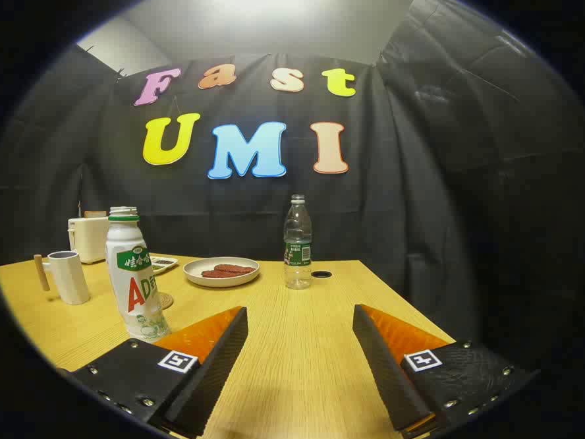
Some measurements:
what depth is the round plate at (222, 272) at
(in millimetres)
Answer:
500 mm.
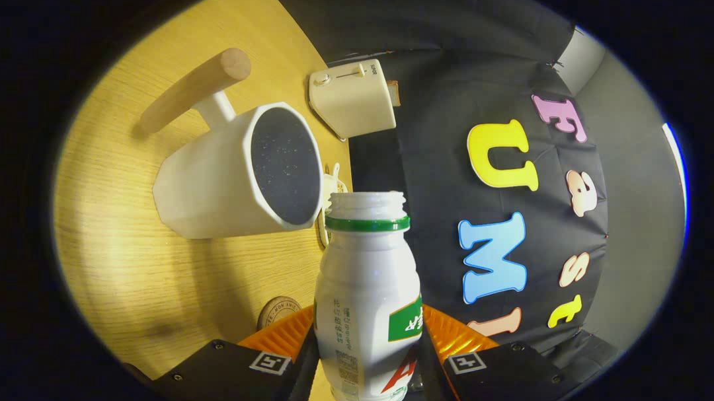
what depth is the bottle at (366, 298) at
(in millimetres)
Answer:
78 mm.
